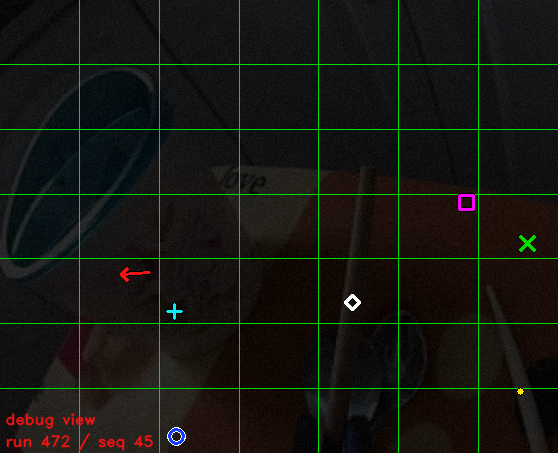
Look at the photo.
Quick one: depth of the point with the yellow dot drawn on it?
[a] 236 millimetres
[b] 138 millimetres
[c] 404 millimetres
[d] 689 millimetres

b

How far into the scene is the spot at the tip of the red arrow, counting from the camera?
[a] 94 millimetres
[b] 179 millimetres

b

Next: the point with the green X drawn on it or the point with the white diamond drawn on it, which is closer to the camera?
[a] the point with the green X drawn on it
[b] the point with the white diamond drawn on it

b

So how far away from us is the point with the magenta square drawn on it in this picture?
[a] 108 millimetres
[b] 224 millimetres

b

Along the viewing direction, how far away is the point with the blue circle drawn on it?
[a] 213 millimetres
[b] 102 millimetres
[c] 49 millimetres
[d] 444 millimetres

a

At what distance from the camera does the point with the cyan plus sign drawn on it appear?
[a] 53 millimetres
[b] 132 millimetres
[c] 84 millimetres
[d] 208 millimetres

d

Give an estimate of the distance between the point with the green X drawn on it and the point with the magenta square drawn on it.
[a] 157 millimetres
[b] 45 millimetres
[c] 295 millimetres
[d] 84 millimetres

b

